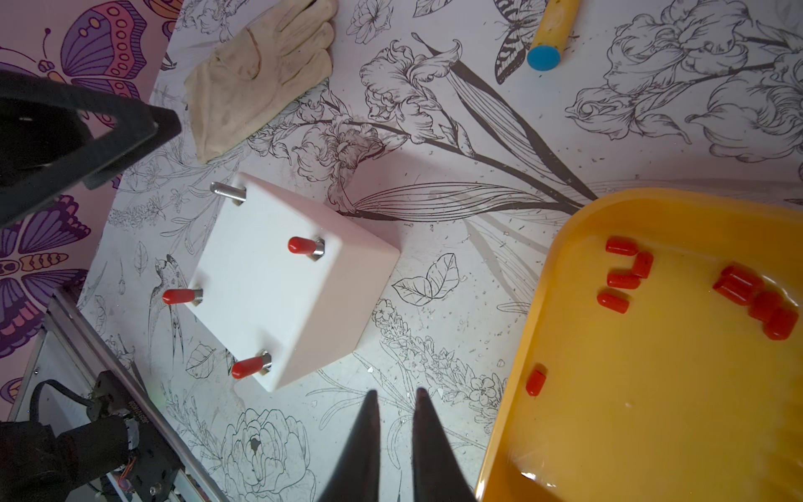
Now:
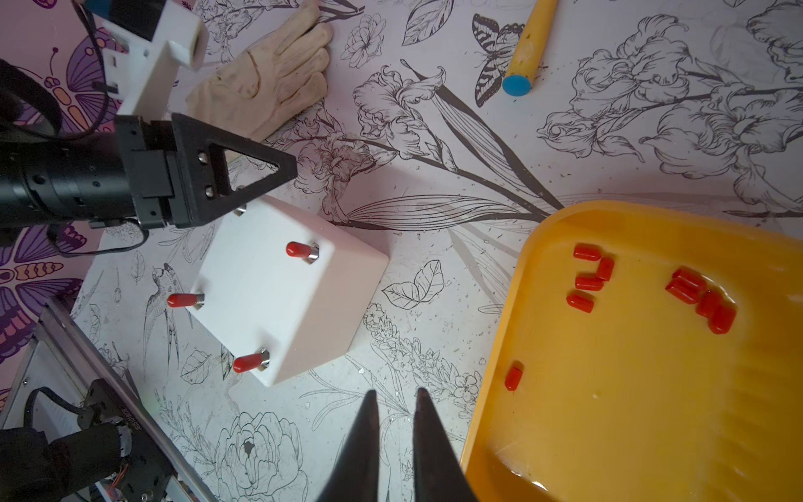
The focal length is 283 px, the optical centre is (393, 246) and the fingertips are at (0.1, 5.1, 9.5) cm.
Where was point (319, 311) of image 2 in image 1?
[325, 310]
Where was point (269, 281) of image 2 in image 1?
[271, 279]
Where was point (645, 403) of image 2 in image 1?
[685, 414]
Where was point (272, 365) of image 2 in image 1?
[274, 369]
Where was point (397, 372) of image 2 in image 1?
[408, 372]
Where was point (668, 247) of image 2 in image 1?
[719, 240]
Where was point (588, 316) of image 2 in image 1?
[621, 317]
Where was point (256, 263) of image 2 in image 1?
[257, 259]
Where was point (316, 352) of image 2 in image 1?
[322, 352]
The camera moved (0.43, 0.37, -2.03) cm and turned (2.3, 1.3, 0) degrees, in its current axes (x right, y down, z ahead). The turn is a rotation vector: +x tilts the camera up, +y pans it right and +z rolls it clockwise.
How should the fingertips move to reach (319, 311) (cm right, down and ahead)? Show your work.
In image 1: (325, 310)
Lens distortion: small, but non-square pixels can throw off triangulation
Estimated depth ≈ 21.3 cm
Right of the camera ≈ -5.6 cm
Down from the camera ≈ 4.6 cm
Offset = (right, down, depth) - fingertips = (-5.6, 4.6, 21.3) - (0.1, 5.1, 9.5) = (-5.7, -0.5, 11.8) cm
Between the fingers? no
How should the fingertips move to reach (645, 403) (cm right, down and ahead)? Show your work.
In image 1: (685, 414)
Lens distortion: small
With the camera's turn undone = (685, 414) rotated by (-2.3, -1.3, 0) degrees = (679, 426)
Parallax in x = 679 - 645 = 34 px
Pixels from centre = 679 - 393 = 286 px
Depth = (focal length × move right - pixels from centre × move ahead) / parallax = (283 × 0.43 - 286 × (-2.03)) / 34 = (121.69 - (-580.58)) / 34 = 702.27 / 34 = 20.7 cm
Right of the camera ≈ 18.5 cm
Down from the camera ≈ 10.8 cm
Offset = (right, down, depth) - fingertips = (18.5, 10.8, 20.7) - (0.1, 5.1, 9.5) = (18.4, 5.7, 11.2) cm
Between the fingers? no
